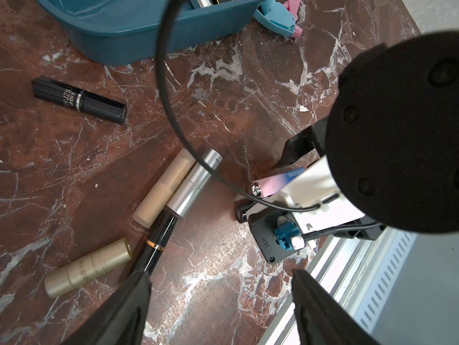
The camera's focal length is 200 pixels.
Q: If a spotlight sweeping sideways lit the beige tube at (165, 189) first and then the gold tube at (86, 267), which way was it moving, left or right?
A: left
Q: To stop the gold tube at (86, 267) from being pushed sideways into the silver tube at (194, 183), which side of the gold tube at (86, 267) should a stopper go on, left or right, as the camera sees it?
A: right
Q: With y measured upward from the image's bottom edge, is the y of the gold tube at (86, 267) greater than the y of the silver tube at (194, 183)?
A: no
